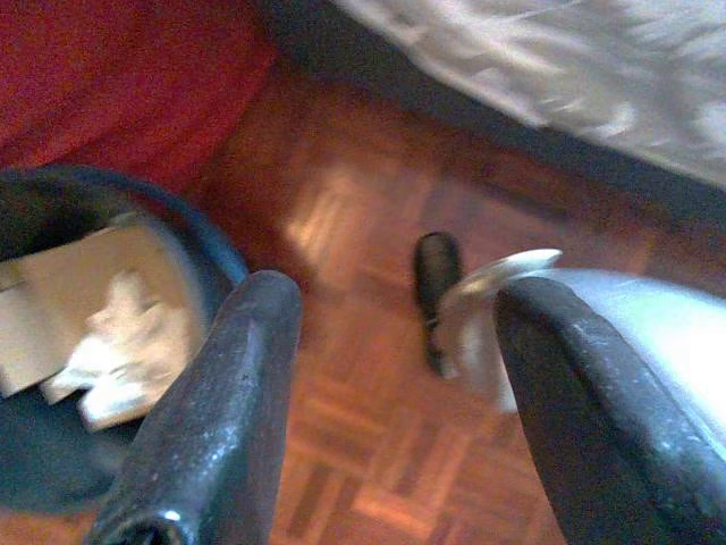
What's the length of the vector from the blue bin near (68, 376) to the wood floor near (374, 376)?
Answer: 37.9 centimetres.
How far from the camera would you say the blue bin near (68, 376) is?
Answer: 49.5 centimetres.
whether pixel (506, 357) is farther from the viewer than the wood floor near (374, 376)
True or false?
Answer: False.
Please tell me the depth of pixel (484, 424) as seen from the camera.
Answer: 65.9 centimetres.
What distance separates pixel (478, 483) from the camera?
Answer: 66.4 centimetres.
